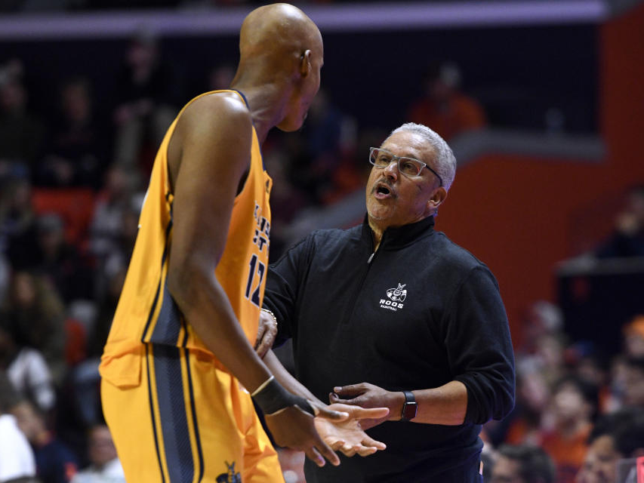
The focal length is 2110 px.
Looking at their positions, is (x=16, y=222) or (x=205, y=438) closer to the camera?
(x=205, y=438)

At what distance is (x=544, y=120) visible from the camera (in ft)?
82.7

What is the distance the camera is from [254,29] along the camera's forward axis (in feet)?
20.1

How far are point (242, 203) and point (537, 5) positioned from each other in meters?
20.5

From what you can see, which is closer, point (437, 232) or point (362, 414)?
point (362, 414)

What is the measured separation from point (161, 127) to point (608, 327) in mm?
6216

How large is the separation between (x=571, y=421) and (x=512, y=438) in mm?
1751

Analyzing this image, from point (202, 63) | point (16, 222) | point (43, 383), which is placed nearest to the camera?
point (43, 383)

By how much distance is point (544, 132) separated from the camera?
24.9m

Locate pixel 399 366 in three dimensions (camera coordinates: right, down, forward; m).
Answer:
(0.27, 0.43, 7.19)

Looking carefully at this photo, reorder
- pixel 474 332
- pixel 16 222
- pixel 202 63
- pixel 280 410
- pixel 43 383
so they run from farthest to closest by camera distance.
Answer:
pixel 202 63 > pixel 16 222 > pixel 43 383 > pixel 474 332 > pixel 280 410

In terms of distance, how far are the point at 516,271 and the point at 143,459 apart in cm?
1715

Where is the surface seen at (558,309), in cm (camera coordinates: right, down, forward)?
(242, 70, 2162)

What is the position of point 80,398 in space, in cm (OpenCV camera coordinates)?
(-201, 131, 1759)

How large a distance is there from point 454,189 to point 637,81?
3.93 metres

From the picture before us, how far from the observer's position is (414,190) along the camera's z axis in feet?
24.8

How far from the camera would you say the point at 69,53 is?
27.5 meters

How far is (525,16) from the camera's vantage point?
2616 cm

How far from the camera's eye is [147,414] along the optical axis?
5662mm

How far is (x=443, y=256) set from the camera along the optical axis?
24.2 ft

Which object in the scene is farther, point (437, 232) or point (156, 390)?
point (437, 232)

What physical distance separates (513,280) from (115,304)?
5221 millimetres

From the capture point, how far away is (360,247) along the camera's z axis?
25.6 feet
